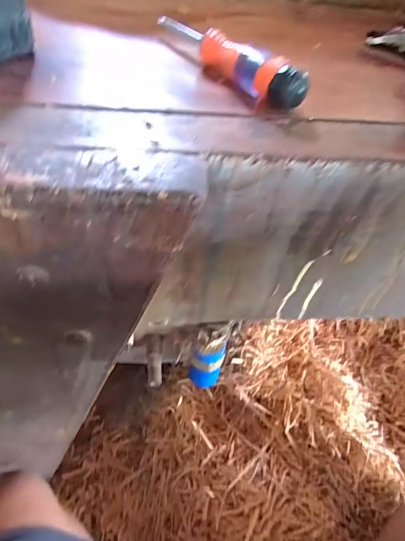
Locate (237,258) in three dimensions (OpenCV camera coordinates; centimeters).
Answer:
(3.1, -1.0, 30.9)

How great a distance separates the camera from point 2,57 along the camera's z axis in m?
0.277

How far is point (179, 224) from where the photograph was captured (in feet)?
0.695

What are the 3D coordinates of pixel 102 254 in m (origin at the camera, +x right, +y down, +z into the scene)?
(-0.064, -0.010, 0.222)

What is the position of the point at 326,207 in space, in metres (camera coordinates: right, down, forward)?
(0.097, -0.049, 0.272)

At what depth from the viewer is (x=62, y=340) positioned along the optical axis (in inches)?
11.20

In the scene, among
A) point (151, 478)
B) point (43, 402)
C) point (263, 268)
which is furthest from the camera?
point (151, 478)

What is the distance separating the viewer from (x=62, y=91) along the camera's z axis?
0.258 meters

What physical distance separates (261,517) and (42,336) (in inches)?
18.32

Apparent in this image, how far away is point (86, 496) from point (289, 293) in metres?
0.565

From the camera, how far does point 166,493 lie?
609mm

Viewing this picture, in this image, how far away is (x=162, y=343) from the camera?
0.545 m

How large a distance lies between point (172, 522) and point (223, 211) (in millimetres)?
576

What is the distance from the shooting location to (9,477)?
50.9 cm

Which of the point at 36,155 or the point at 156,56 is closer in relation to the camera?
the point at 36,155

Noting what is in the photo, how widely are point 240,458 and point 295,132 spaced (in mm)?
532

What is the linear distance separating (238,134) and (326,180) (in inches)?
2.80

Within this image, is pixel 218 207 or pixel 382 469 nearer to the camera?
pixel 218 207

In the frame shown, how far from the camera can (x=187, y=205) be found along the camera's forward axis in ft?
0.663

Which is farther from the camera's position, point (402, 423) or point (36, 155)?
point (402, 423)

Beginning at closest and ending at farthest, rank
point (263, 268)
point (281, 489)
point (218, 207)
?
1. point (218, 207)
2. point (263, 268)
3. point (281, 489)

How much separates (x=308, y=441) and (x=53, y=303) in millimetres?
514

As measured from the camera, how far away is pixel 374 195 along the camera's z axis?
265 millimetres
